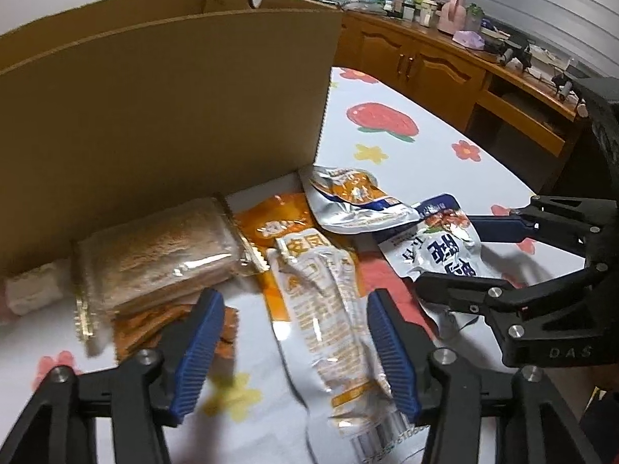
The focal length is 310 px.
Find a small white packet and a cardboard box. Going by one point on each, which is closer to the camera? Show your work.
Small white packet: pixel (346, 201), depth ≈ 19.6 cm
Cardboard box: pixel (111, 111), depth ≈ 12.1 cm
Compare the depths: 12.1 < 19.6
Closer: cardboard box
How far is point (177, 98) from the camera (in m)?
0.14
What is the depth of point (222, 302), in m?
0.11
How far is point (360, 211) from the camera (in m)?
0.19
